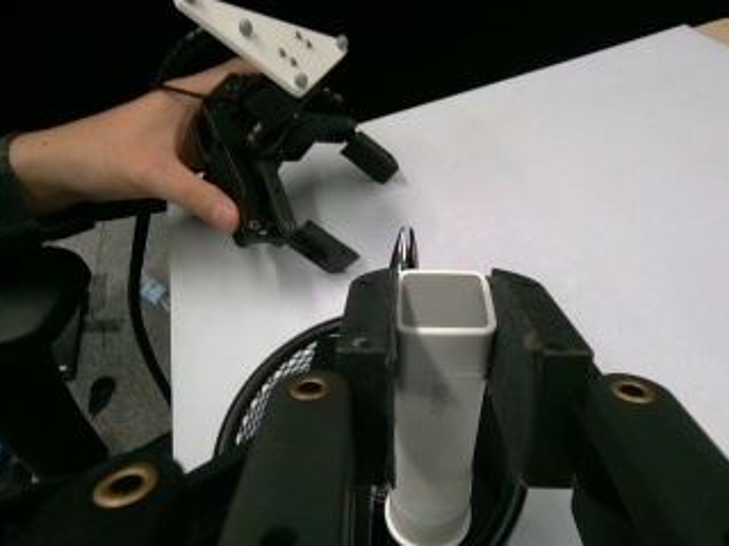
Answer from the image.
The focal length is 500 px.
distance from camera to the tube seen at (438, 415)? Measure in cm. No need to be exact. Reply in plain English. In camera coordinates, the tube seen at (438, 415) has a depth of 10 centimeters.
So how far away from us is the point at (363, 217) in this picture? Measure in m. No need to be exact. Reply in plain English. The distance between the lens and the point at (363, 217) is 0.36 meters.
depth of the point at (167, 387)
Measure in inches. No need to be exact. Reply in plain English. The point at (167, 387) sits 22 inches from the camera.
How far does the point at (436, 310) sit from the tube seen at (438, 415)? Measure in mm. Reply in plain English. The distance from the tube seen at (438, 415) to the point at (436, 310) is 21 millimeters.
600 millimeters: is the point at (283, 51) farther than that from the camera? Nope
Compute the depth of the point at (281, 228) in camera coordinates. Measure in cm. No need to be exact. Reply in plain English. Measured from the camera, the point at (281, 228) is 29 centimeters away.
